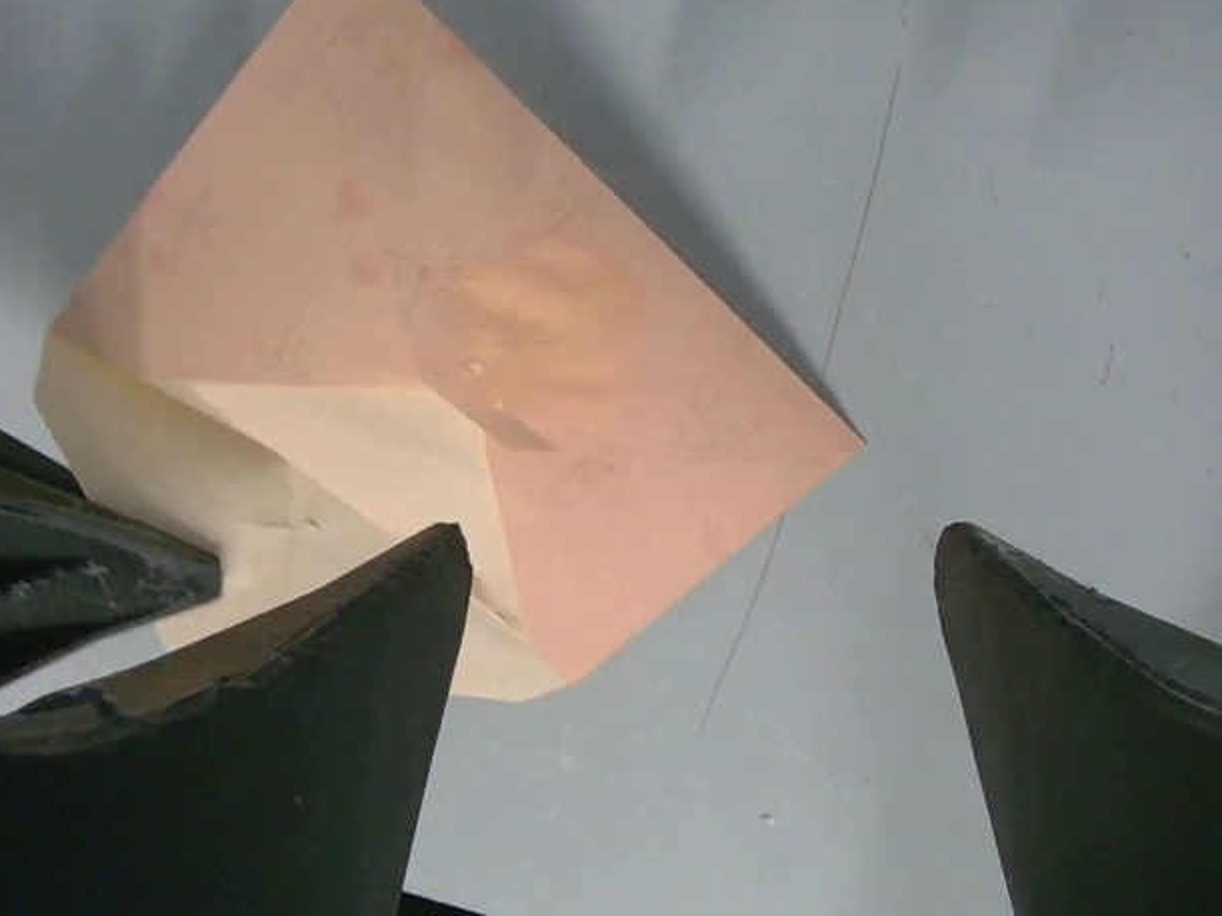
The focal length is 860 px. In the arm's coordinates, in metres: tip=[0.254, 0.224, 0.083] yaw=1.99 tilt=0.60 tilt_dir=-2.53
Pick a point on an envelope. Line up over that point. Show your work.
Envelope: pixel (505, 337)
Going straight down, the gripper lands at: (737, 418)
Error right in the picture ~ -0.057 m
Error up in the picture ~ 0.022 m
Picture right, in the arm's axes = (cos(yaw), sin(yaw)) = (cos(1.99), sin(1.99)) = (-0.407, 0.913)
Picture up, in the arm's axes = (-sin(yaw), cos(yaw)) = (-0.913, -0.407)
Move = error right * picture right + error up * picture up = -0.057 * (-0.407, 0.913) + 0.022 * (-0.913, -0.407) = (0.003, -0.061) m
Target = tip + move = (0.254, 0.224) + (0.003, -0.061) = (0.257, 0.163) m
Length of the move = sqrt(0.003**2 + (-0.061)**2) = 0.061 m
Lined up before moving (within 0.02 m)? 0.061 >= 0.02, so no
